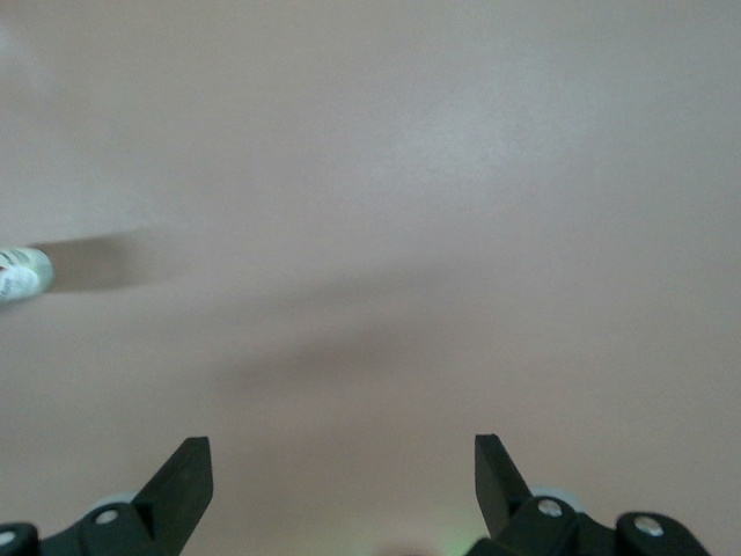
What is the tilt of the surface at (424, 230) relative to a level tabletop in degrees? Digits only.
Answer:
0
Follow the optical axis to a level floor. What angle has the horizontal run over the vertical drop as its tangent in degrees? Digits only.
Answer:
10
